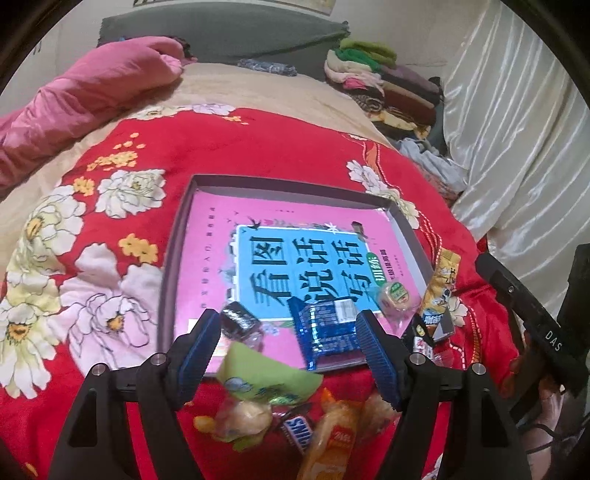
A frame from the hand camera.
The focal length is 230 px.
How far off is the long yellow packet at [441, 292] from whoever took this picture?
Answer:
200 mm
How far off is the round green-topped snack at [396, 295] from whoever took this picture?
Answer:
226 mm
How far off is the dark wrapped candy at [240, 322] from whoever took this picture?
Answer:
169 mm
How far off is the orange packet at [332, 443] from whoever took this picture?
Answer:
121 mm
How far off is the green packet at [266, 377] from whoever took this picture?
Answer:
130 mm
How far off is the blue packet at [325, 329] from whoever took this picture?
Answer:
183 mm
